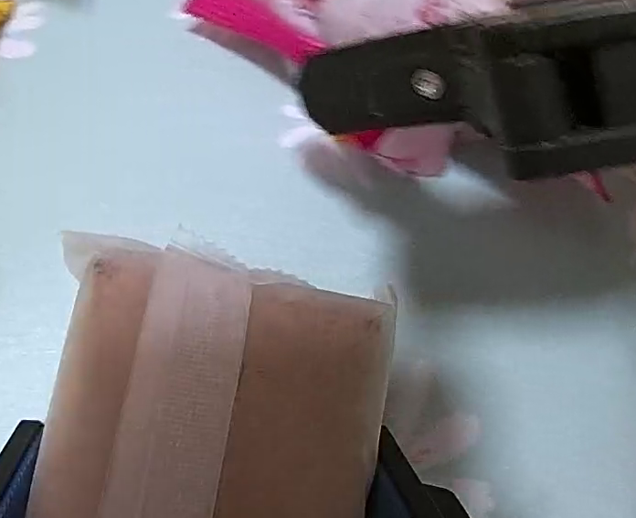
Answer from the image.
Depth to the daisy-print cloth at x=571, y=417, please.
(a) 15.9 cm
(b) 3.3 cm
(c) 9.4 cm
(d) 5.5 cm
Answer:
(a) 15.9 cm
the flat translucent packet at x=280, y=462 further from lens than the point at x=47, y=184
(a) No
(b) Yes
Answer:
(a) No
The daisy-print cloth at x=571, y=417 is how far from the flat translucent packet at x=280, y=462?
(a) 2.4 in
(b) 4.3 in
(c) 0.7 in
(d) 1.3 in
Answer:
(b) 4.3 in
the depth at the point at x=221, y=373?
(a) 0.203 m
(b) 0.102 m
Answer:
(b) 0.102 m
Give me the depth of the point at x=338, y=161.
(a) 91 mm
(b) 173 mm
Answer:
(b) 173 mm
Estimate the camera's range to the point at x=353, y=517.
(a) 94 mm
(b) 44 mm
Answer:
(a) 94 mm
